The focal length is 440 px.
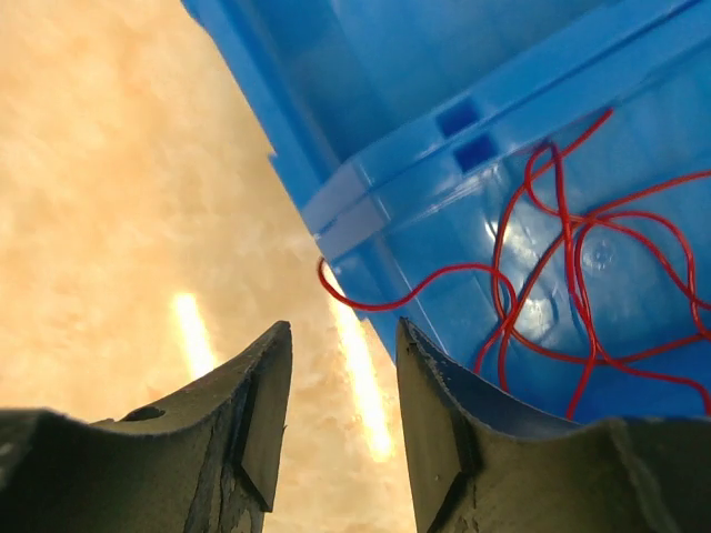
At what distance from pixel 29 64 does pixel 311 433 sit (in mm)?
279

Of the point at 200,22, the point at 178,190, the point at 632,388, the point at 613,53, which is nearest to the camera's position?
the point at 613,53

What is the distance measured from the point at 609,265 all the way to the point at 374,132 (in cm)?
14.0

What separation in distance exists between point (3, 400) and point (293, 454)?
0.203 metres

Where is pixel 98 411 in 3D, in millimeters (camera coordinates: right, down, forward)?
(-168, 92, 281)

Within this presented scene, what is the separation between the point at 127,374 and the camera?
0.901 ft

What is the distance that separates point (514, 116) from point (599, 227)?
5.14 inches

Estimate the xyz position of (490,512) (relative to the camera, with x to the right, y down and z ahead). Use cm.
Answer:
(1.8, 3.3, 5.8)

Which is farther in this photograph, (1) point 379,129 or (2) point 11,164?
(2) point 11,164

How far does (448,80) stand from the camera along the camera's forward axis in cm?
22.3

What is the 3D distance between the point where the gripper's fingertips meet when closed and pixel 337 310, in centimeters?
10.1

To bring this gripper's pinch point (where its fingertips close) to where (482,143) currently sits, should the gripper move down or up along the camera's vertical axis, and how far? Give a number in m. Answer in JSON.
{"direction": "up", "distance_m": 0.056}

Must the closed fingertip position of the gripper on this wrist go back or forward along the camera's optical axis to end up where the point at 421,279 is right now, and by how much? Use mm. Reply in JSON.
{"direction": "forward", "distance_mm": 88}

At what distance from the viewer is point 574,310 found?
0.227 meters

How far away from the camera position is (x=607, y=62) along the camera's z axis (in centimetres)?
11.5

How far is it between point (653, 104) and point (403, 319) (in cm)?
17.1

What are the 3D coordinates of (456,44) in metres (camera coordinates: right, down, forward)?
(0.051, -0.115, 0.221)

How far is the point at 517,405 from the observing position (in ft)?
0.264

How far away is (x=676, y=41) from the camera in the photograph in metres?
0.113

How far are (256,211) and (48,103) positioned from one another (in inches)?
5.72

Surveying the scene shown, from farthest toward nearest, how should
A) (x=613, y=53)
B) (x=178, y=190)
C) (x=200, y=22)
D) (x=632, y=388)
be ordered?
(x=178, y=190) → (x=632, y=388) → (x=200, y=22) → (x=613, y=53)

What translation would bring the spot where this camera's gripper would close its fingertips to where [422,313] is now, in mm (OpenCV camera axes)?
(40, 4, 89)

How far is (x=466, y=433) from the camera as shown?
2.53 inches

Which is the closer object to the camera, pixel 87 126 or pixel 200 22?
pixel 200 22

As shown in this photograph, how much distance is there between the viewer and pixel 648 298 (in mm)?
221

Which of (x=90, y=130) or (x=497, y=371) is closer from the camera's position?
(x=497, y=371)

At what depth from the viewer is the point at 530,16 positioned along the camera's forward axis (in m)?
0.214
